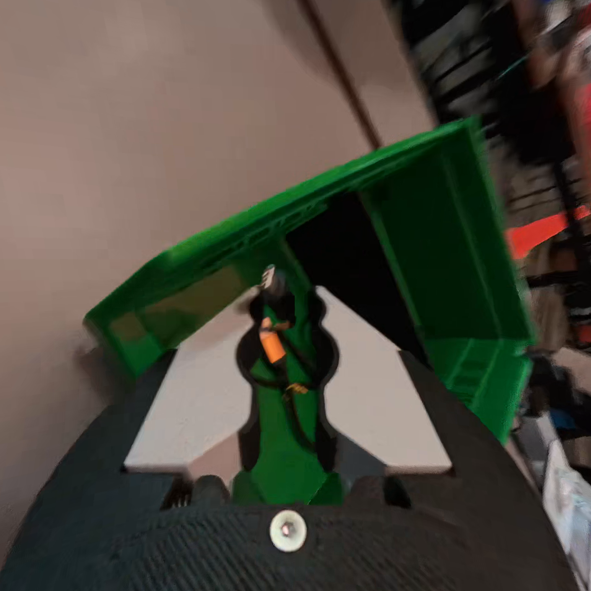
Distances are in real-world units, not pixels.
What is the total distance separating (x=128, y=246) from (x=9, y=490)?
12.4 centimetres

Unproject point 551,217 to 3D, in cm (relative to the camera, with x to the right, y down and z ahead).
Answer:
(213.8, -63.1, 269.0)

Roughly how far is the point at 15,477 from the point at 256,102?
0.899 feet

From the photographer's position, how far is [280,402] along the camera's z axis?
0.721 feet

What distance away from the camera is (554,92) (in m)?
1.258

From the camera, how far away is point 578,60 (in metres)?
1.253

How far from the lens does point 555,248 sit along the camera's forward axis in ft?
12.874

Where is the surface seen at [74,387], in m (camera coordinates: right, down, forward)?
(-0.108, 0.046, 0.145)

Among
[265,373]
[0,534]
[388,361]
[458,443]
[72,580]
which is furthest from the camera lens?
[265,373]

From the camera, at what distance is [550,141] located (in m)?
1.328

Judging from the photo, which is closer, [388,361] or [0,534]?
[388,361]

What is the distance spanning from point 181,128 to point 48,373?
16.2 cm

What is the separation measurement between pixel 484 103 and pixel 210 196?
9.729 ft

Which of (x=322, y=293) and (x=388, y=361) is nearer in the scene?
(x=388, y=361)

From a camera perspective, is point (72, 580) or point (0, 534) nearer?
point (72, 580)

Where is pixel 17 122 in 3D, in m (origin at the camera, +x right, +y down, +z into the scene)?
(-0.131, -0.080, 0.148)

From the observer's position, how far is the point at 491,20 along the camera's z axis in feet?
3.840

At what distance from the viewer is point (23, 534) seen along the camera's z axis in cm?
4.8

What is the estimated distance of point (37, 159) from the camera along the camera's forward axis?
150 millimetres

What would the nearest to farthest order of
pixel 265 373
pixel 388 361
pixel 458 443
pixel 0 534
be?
pixel 458 443, pixel 388 361, pixel 0 534, pixel 265 373

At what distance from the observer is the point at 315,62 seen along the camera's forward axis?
0.302 meters

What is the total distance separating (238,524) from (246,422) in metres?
0.024

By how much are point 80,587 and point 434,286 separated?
0.343m
